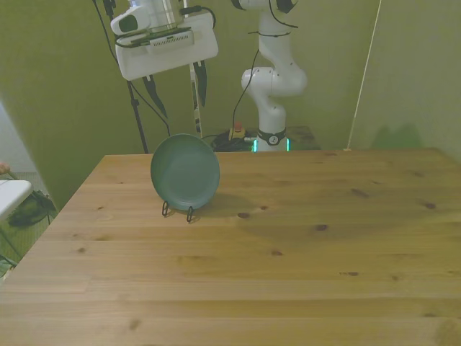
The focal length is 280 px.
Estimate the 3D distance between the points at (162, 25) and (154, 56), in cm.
5.8
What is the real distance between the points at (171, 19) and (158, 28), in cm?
2.9
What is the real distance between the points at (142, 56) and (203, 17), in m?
0.138
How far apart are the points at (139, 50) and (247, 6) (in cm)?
49.5
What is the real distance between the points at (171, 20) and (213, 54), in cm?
10.7
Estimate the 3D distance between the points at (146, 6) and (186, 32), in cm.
8.5
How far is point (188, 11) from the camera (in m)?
0.530
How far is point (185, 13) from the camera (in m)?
0.530
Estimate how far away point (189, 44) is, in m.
0.547
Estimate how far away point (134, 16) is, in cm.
48.2
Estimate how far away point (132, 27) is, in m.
0.489
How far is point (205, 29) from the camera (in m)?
0.542
